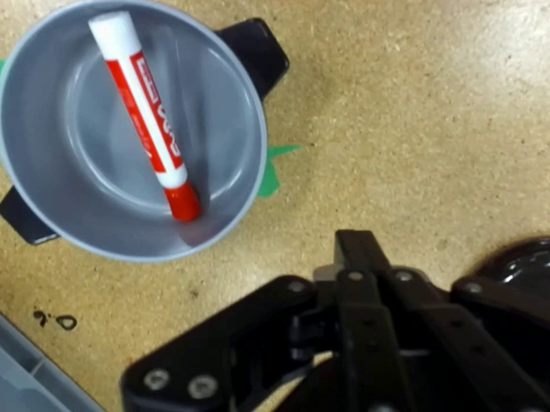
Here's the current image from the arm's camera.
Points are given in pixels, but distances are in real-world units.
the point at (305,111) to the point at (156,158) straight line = 9 centimetres.
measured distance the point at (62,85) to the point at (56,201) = 6 centimetres.
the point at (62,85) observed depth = 23 centimetres.
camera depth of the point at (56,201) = 23 centimetres.
